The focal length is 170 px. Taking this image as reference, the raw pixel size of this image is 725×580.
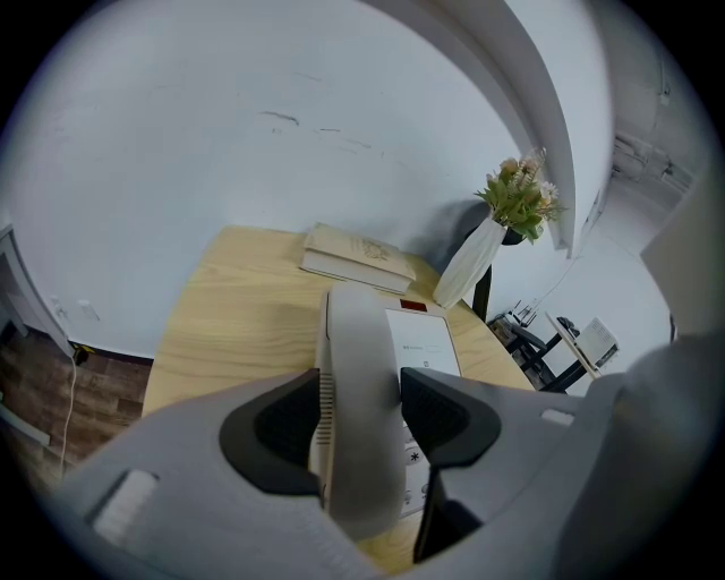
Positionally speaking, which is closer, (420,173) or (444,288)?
(444,288)

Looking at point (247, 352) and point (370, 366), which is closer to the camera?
point (370, 366)

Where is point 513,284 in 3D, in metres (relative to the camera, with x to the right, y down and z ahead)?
(1.408, -0.030, 1.272)

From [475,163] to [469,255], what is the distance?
1.355ft

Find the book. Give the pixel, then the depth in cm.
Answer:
(352, 258), 30.5 cm

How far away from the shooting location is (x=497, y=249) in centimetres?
28.3

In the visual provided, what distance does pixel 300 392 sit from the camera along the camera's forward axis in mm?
67

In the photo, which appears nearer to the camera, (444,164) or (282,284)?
(282,284)

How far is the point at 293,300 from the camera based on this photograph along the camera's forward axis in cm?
24.7

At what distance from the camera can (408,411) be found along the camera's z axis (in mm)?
77

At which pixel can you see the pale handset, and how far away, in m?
(359, 350), 0.089 m

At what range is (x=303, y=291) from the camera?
0.27 metres

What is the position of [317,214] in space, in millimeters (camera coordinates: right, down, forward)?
(-111, -188, 411)

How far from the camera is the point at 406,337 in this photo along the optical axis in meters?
0.18

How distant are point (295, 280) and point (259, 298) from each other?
71 millimetres

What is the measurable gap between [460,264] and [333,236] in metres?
0.28

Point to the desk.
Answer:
(222, 330)

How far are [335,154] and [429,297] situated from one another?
0.40 meters

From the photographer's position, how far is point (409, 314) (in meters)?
0.20

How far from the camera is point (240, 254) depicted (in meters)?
0.28
